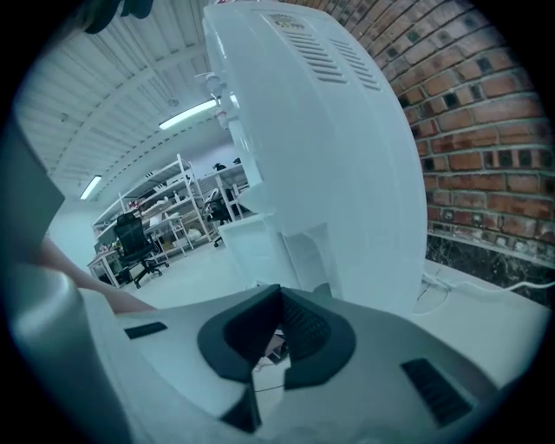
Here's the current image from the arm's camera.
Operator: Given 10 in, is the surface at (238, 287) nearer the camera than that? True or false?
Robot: False.
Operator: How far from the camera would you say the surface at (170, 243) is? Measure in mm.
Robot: Roughly 2374 mm.
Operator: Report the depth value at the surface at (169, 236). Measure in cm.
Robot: Roughly 237.0 cm.
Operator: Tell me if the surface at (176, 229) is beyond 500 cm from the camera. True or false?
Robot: False.
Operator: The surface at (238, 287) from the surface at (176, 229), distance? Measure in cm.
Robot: Roughly 209.0 cm.
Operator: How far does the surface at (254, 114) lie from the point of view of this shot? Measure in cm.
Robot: Roughly 9.2 cm.
